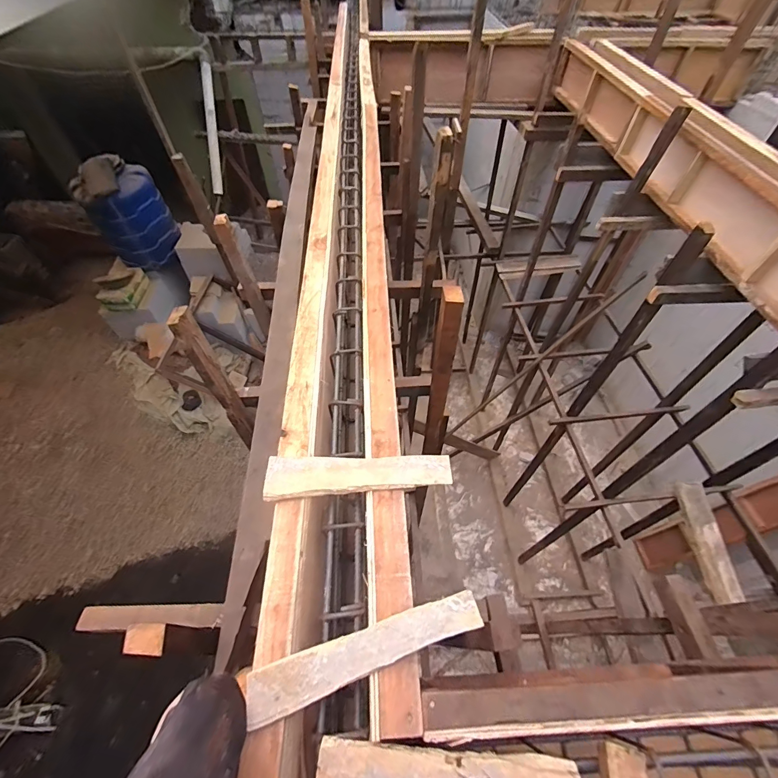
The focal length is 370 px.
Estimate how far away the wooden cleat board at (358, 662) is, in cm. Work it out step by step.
Opposite edges: (246, 703), (476, 605)
Physical span ≈ 36.5 cm
Apparent span = sqrt((476 - 246)^2 + (703 - 605)^2) = 250 px
Depth = focal length * physical span / apparent span = 370 * 36.5 / 250 = 54.0 cm
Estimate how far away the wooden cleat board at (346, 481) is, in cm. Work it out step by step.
Opposite edges: (264, 478), (453, 477)
Physical span ≈ 35.7 cm
Apparent span = sqrt((453 - 264)^2 + (478 - 477)^2) = 189 px
Depth = focal length * physical span / apparent span = 370 * 35.7 / 189 = 69.9 cm
